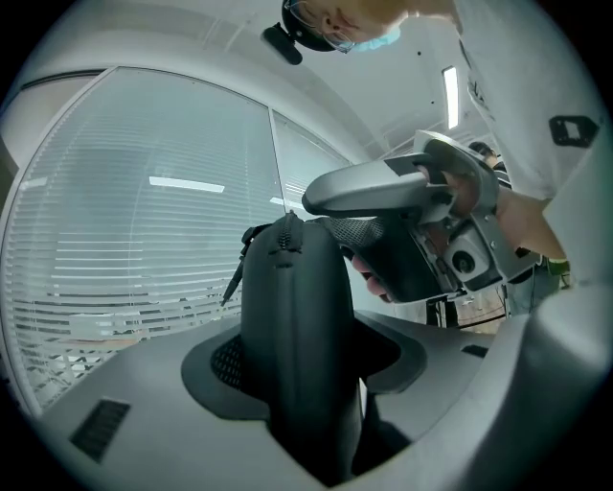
Can you measure the point at (195, 230) to the point at (346, 158)?
A: 8523 mm B: 2736 mm C: 4829 mm D: 1550 mm
-> D
is the point at (376, 210) closer than 40 mm to the camera
A: Yes B: No
-> B
Which is the closer of the two, the point at (371, 141) or the point at (297, 155)?
A: the point at (297, 155) B: the point at (371, 141)
-> A
